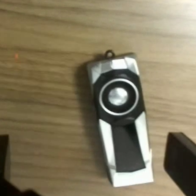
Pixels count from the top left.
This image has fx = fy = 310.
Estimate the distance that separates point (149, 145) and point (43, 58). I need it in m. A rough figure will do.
0.09 m.
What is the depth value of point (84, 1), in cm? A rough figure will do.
21 cm.
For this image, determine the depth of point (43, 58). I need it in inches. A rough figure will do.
8 in.
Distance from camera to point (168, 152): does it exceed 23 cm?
No.
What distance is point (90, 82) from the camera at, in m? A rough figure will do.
0.21 m.
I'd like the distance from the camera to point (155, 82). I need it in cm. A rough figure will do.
22 cm.
